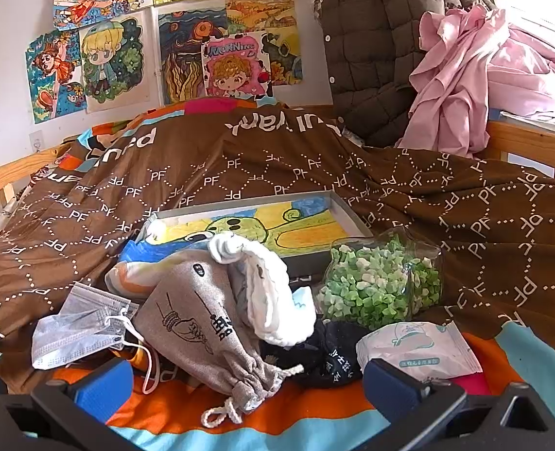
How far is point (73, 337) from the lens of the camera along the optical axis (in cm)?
25.5

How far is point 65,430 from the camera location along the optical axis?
5.5 centimetres

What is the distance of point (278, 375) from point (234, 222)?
424 mm

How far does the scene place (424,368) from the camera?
0.845 feet

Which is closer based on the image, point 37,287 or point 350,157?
point 37,287

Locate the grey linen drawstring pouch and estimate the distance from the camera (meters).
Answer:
(210, 330), 0.278 meters

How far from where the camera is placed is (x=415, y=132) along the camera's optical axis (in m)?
0.70

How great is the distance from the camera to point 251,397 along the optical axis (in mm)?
248

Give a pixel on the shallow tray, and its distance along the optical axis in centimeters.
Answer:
(346, 209), 61.4 centimeters

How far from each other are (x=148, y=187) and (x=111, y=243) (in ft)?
0.74

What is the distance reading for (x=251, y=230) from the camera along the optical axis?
2.075 ft

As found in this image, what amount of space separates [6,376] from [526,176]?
2.200ft

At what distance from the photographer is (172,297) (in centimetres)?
30.4

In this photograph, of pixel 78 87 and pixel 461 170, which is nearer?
pixel 461 170

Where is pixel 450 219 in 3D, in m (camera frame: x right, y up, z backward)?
(0.253, 0.015, -0.487)

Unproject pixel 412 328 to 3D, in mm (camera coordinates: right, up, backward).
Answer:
(123, -89, -298)

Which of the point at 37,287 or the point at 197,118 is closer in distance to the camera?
the point at 37,287

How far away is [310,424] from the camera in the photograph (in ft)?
0.81

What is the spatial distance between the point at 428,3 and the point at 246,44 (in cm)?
70.9

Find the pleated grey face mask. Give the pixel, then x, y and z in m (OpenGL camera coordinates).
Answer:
[78, 330], at (-0.166, -0.084, -0.259)
